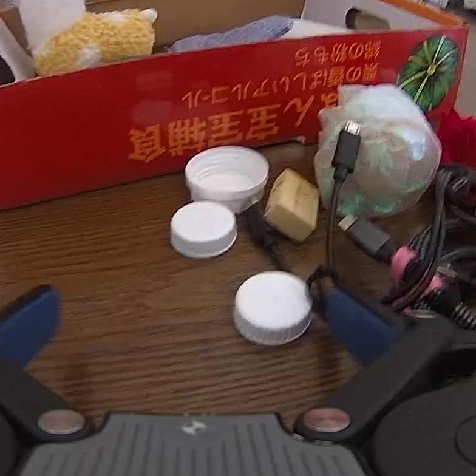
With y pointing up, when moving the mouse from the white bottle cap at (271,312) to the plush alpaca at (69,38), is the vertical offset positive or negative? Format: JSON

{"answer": "positive"}

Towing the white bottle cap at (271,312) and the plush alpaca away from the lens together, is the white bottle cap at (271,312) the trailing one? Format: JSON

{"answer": "yes"}

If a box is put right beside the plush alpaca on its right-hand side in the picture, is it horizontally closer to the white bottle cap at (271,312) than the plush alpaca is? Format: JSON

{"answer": "yes"}

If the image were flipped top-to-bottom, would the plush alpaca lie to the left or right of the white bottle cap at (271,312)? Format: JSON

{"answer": "left"}

